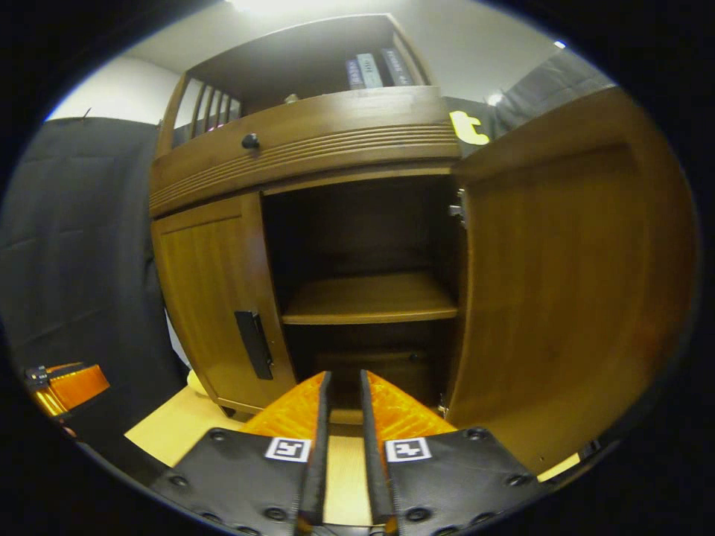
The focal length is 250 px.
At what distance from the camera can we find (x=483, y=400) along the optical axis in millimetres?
217

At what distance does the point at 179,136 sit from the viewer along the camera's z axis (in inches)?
25.14

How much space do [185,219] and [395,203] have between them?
48.8 cm

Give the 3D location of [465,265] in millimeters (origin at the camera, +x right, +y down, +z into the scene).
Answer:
(140, -4, 287)

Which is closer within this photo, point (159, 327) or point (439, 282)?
point (439, 282)

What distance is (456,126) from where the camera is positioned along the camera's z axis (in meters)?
0.915

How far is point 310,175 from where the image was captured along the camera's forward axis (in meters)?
0.299

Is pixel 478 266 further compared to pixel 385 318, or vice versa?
pixel 385 318

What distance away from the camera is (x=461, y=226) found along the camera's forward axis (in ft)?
0.931

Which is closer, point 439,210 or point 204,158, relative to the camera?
point 204,158

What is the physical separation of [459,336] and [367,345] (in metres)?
0.431

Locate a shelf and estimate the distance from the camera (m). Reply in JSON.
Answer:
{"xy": [368, 298], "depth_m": 0.415}

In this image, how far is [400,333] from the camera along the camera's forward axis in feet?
2.251

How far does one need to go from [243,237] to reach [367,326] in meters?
0.484

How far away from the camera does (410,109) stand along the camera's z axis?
260 mm

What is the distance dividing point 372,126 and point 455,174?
0.432 feet

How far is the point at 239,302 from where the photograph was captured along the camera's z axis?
35.2cm

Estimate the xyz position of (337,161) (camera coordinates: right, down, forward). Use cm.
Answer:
(-2.5, -15.9, 28.5)
